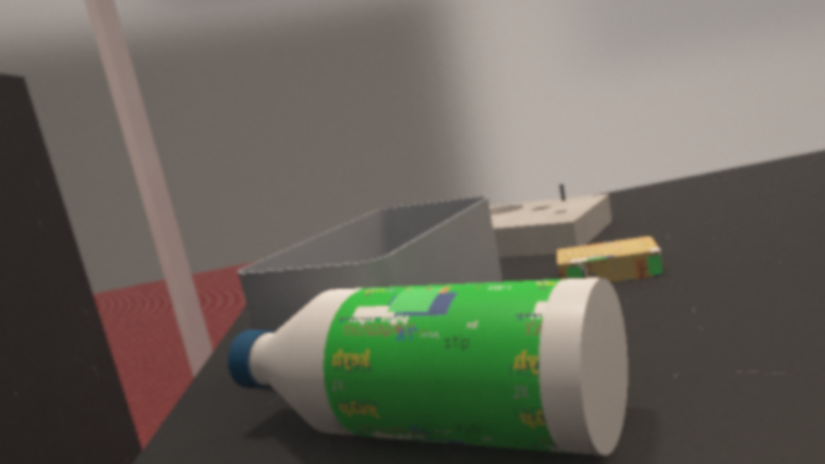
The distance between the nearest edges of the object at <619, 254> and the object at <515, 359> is 0.173m.
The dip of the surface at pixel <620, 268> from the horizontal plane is 90 degrees.
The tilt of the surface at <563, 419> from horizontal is 79 degrees.
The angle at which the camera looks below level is 10 degrees.
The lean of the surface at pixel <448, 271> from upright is 0 degrees.
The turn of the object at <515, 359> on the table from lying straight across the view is 30 degrees.
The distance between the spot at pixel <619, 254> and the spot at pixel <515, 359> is 0.254m.
